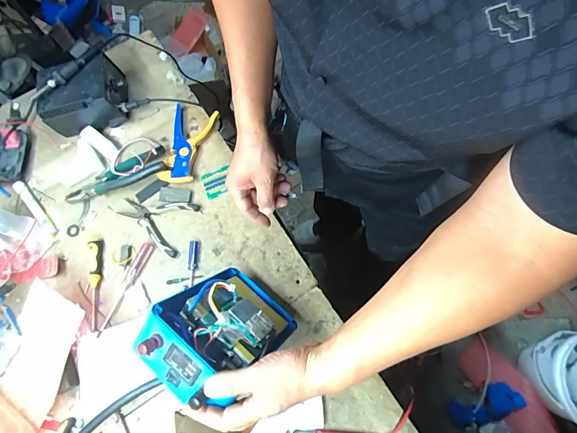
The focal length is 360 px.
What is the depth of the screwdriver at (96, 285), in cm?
64.5
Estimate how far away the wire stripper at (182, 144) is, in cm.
71.5
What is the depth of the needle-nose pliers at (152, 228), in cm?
67.7
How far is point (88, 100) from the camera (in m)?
0.683
